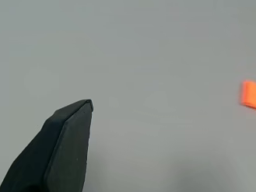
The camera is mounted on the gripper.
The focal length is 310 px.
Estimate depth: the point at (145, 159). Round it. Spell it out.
twenty centimetres
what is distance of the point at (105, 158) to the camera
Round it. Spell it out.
nineteen centimetres
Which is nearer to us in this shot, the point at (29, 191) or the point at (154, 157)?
the point at (29, 191)
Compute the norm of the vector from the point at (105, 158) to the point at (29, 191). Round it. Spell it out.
twelve centimetres
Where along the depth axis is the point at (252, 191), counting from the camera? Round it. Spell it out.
nineteen centimetres
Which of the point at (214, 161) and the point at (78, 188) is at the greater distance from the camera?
the point at (214, 161)
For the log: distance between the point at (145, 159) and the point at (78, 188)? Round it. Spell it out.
ten centimetres
